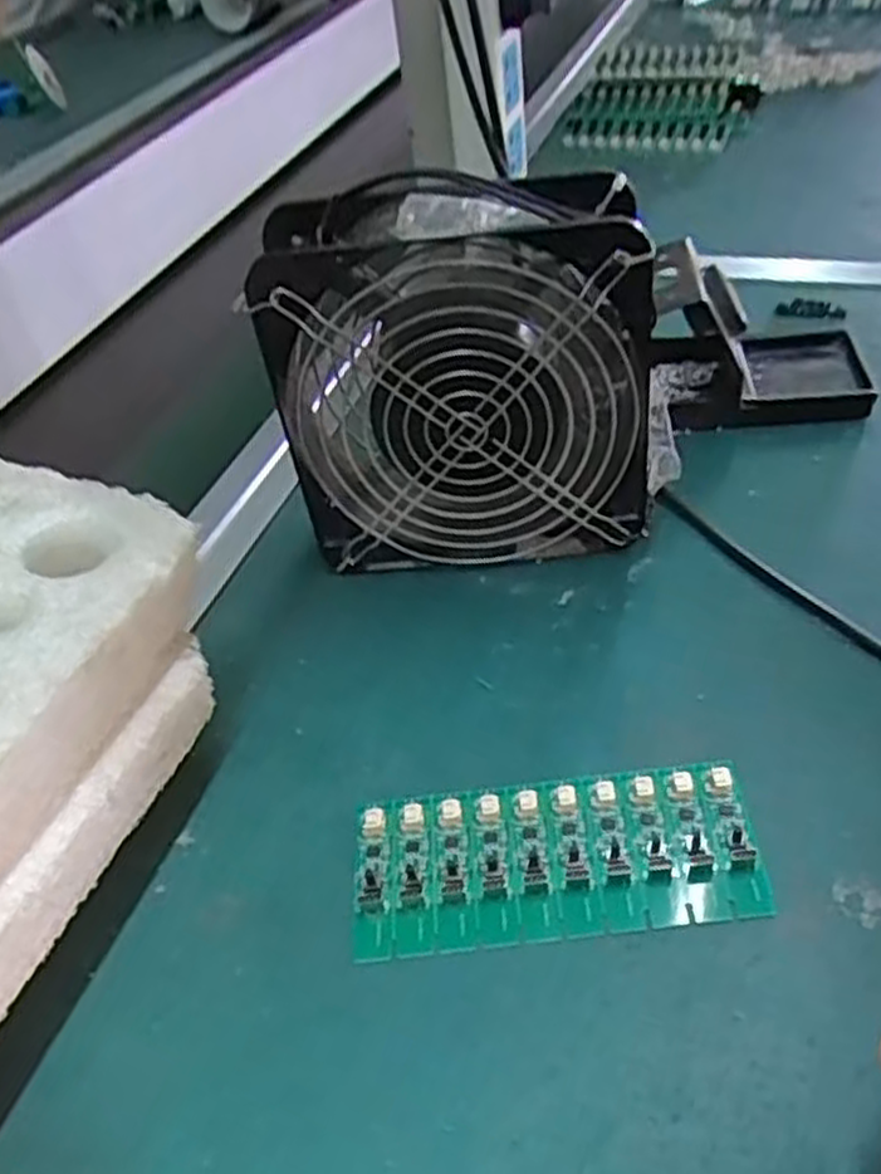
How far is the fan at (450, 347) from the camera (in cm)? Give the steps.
Opposite edges: (251, 319), (657, 319)
Actual size ~ 17.4 cm
Size in pixels = 657 - 251 = 406 px
Focal length ~ 930 px
Depth = focal length * actual size / size in pixels = 930 * 17.4 / 406 = 39.9 cm
